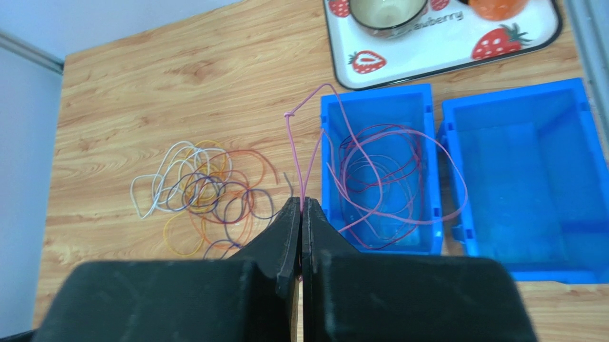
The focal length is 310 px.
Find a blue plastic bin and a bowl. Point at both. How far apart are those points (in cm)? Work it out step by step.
Blue plastic bin: pixel (519, 138), depth ~ 45.8 cm
Bowl: pixel (387, 18), depth ~ 54.4 cm
Difference across the image ~ 28.3 cm
Depth difference = 54.4 - 45.8 = 8.6 cm
Total distance = sqrt(difference across the image**2 + depth difference**2) = sqrt(28.3**2 + 8.6**2) = 29.6 cm
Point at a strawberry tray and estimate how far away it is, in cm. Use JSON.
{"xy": [453, 41], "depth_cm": 51.6}
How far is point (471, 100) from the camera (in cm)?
38.8
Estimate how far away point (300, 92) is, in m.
0.59
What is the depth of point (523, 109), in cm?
40.5
